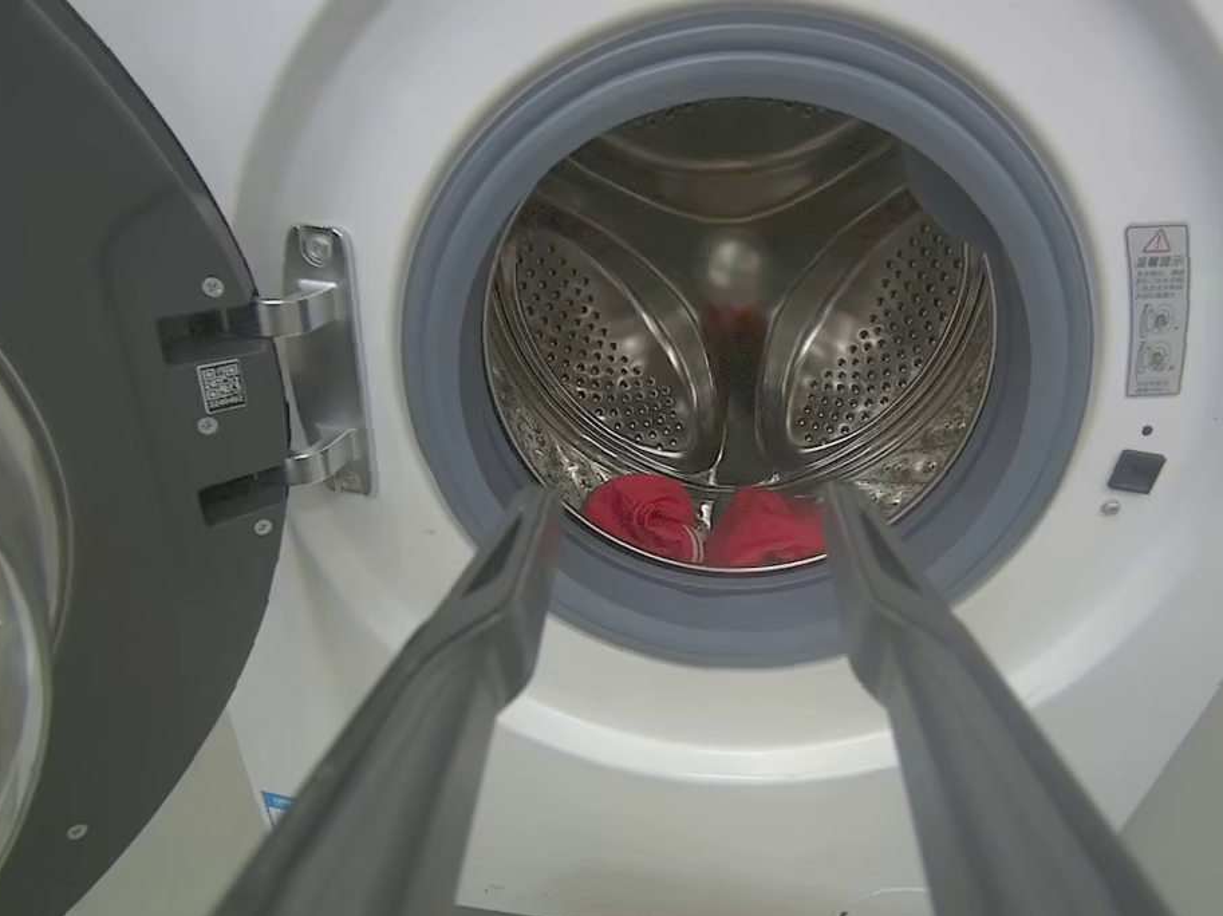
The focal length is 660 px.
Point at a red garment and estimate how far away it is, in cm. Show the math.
Location: (639, 506)
Edges: (593, 490), (700, 530)
Size in pixels = √((700 - 593)² + (530 - 490)²) = 114 px
Physical size ≈ 9.7 cm
Depth = focal length × physical size / size in pixels = 660 × 9.7 / 114 = 56.2 cm
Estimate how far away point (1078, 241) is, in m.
0.29
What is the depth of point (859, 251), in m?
0.66
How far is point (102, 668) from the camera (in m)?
0.27
